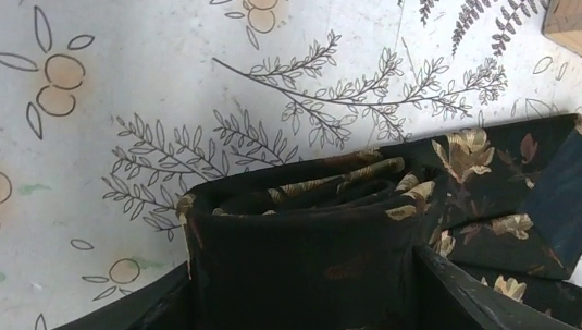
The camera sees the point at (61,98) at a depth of 13 cm.
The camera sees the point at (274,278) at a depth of 10 cm.
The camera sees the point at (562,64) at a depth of 20 cm.
